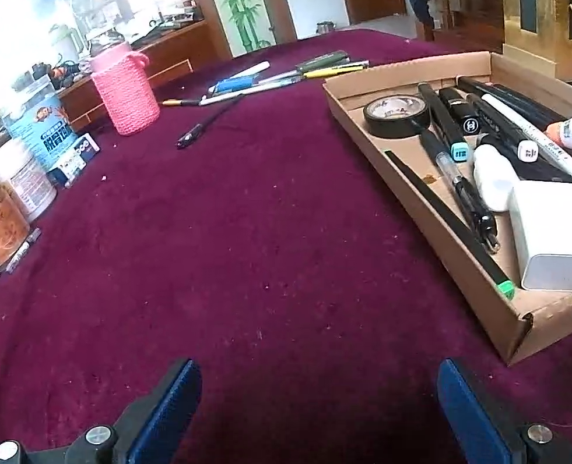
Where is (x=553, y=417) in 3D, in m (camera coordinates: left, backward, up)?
(-0.108, -0.102, -0.074)

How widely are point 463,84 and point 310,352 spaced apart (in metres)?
0.32

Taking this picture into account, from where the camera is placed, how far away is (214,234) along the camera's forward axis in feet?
0.84

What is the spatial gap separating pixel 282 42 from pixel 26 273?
1.30 metres

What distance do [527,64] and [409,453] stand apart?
7.741ft

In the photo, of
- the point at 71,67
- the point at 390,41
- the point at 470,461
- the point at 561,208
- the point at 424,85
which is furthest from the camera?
the point at 71,67

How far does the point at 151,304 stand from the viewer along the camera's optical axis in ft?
0.72

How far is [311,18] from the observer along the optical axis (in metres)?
4.16

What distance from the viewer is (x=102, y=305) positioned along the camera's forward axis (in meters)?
0.23

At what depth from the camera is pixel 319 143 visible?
1.044ft

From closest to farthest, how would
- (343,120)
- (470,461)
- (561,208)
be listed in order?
(470,461)
(561,208)
(343,120)

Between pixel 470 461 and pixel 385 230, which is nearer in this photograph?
pixel 470 461

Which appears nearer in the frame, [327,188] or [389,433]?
[389,433]

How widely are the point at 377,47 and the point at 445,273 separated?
496mm

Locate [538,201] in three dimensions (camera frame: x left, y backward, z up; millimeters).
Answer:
(-129, -152, 19)

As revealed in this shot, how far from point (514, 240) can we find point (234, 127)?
1.071ft

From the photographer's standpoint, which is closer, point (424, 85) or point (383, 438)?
point (383, 438)

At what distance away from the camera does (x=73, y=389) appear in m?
0.18

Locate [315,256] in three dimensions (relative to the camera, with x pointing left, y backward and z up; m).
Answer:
(-0.017, -0.212, -0.014)

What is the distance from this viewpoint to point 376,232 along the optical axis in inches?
8.40

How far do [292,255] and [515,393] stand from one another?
14.6cm

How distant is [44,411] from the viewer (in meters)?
0.17

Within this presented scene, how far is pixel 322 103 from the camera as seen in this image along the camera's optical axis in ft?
1.29
